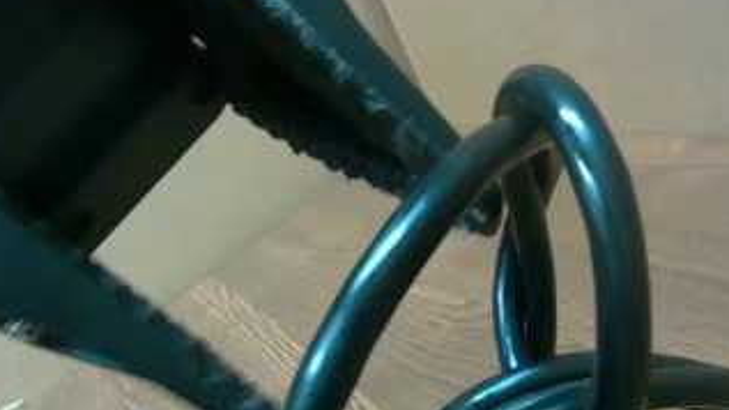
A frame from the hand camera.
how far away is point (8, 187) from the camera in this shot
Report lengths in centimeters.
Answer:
approx. 13.4 cm
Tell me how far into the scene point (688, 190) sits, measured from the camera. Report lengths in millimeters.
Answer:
approx. 622 mm
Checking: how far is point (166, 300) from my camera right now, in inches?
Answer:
approx. 39.0 in
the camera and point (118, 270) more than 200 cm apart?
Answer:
no
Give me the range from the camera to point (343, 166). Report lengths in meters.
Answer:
approx. 0.147 m
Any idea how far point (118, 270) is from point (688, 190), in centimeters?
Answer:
approx. 68.5 cm
